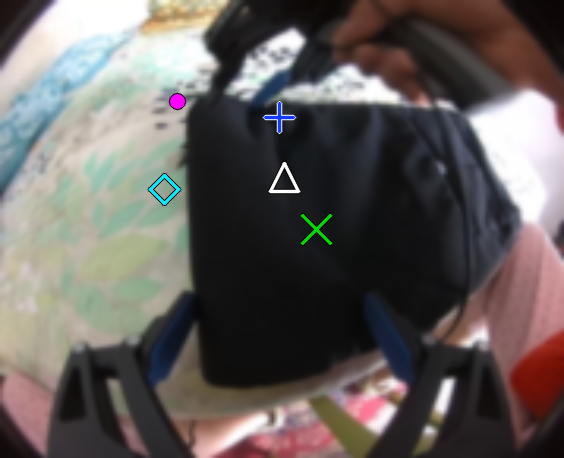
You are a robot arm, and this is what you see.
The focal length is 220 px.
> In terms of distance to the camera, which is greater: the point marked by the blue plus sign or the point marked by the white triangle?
point marked by the blue plus sign
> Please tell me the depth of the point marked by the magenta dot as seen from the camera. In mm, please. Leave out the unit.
264
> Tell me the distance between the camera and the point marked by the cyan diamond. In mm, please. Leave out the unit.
176
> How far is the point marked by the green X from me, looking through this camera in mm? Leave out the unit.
132
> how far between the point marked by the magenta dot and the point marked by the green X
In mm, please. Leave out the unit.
299
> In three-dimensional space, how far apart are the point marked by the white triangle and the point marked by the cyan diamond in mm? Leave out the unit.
112
